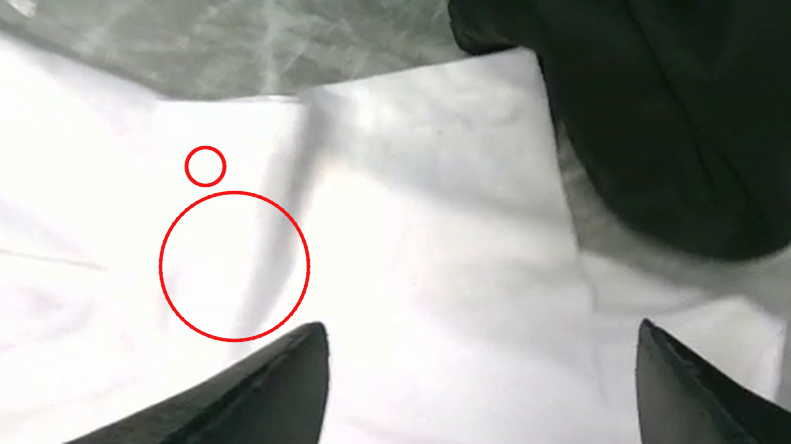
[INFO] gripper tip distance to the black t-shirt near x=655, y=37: 12 cm.
